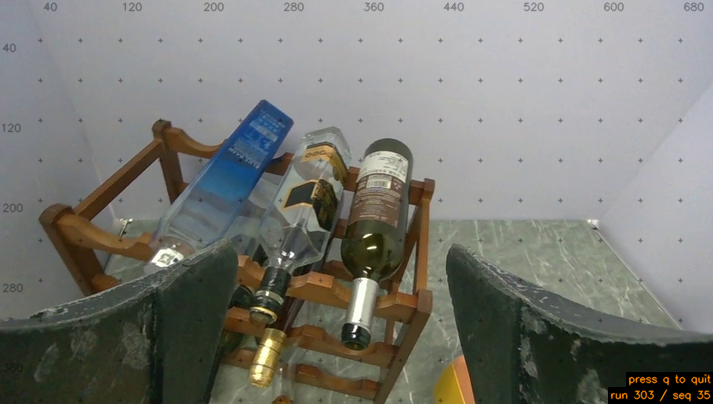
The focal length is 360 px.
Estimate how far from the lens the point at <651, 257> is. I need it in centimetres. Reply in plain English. In camera coordinates, the point at <651, 257> has a depth of 84.7 cm.
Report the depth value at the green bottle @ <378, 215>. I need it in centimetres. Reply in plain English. Along the camera's viewing axis, the green bottle @ <378, 215> is 42.0 cm out.
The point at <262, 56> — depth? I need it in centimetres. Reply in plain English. The camera sees the point at <262, 56> at a depth of 59.0 cm.
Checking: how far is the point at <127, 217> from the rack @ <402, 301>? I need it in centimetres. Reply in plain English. From the point at <127, 217> to the rack @ <402, 301> it is 66.8 cm.
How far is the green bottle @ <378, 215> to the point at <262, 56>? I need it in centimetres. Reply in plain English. The vector from the green bottle @ <378, 215> to the point at <262, 56> has a length of 35.3 cm.
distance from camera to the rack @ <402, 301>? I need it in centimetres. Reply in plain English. In camera coordinates, the rack @ <402, 301> has a depth of 38.0 cm.
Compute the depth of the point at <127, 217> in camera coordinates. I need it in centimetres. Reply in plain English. The point at <127, 217> has a depth from the camera of 77.1 cm.
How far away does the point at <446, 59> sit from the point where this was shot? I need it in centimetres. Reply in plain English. The point at <446, 59> is at a depth of 63.2 cm.
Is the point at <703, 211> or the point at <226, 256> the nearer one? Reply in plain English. Of the point at <703, 211> and the point at <226, 256>, the lower depth value goes to the point at <226, 256>.
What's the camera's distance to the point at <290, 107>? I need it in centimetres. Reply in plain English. The estimated depth of the point at <290, 107> from the camera is 65.4 cm.
